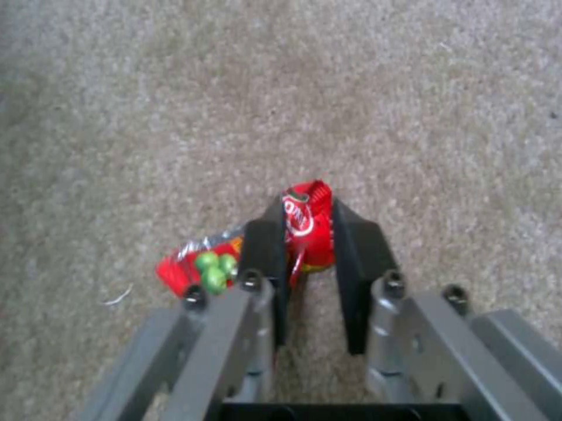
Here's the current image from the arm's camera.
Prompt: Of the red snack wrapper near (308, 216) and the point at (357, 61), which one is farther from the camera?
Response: the point at (357, 61)

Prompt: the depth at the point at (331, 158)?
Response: around 13.5 cm

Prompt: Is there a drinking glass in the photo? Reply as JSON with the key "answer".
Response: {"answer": "no"}

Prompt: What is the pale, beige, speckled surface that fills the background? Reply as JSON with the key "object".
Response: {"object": "carpet"}

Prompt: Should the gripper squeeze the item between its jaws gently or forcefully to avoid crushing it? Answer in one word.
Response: Gently

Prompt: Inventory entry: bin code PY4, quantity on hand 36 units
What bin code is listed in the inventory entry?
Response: PY4

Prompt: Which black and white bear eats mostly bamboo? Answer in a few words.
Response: The giant panda

